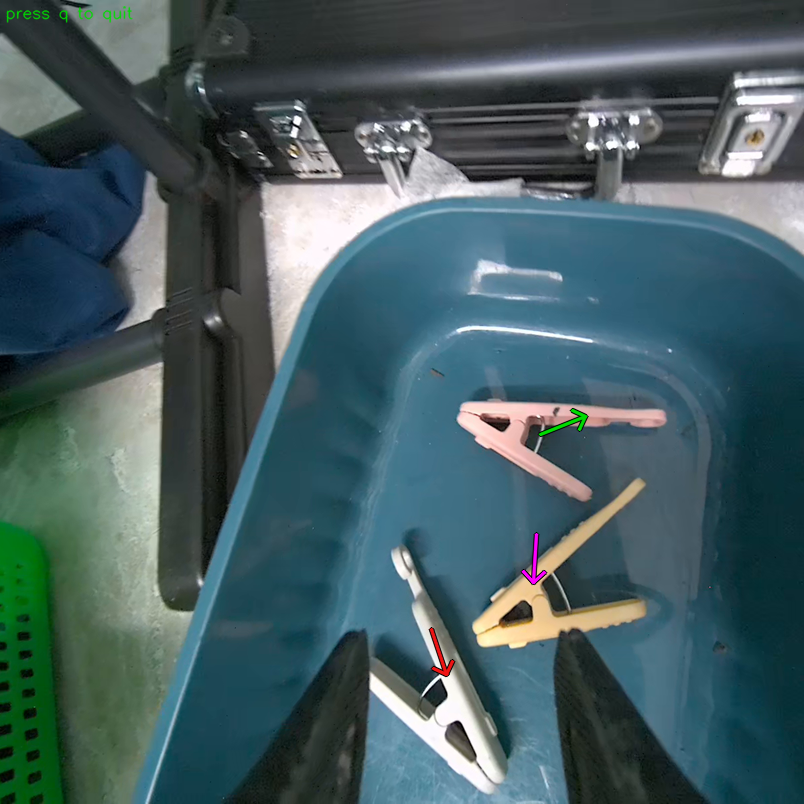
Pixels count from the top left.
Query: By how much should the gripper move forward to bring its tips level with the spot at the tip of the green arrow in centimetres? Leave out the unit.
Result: 9.5
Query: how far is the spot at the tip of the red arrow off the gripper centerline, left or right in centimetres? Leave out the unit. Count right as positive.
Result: -0.3
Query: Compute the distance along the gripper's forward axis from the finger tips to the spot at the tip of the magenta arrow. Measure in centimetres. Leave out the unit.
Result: 5.8
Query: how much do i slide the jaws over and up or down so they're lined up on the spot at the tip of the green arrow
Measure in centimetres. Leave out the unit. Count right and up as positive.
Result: (5.1, 0.2)
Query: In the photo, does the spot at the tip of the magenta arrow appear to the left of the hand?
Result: Nope
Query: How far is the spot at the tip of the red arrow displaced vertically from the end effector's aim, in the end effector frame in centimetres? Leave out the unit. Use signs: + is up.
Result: -6.5
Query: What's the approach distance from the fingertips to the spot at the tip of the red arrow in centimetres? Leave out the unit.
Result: 3.9
